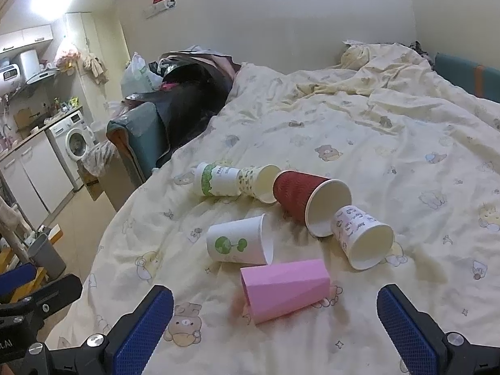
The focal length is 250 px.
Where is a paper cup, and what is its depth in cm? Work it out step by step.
Position in the image: (365, 238)
Edges: (347, 258), (371, 216)
Size in pixels = √((371 - 347)² + (258 - 216)²) = 48 px
True size ≈ 6.0 cm
Distance = focal length × true size / size in pixels = 250 × 6.0 / 48 = 31.2 cm
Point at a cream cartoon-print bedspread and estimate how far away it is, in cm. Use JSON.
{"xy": [484, 190], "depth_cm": 34.8}
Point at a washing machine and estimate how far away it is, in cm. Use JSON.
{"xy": [72, 137], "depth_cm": 201.8}
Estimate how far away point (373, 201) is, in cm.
38.7
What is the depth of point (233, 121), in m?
0.757
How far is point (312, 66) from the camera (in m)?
1.424
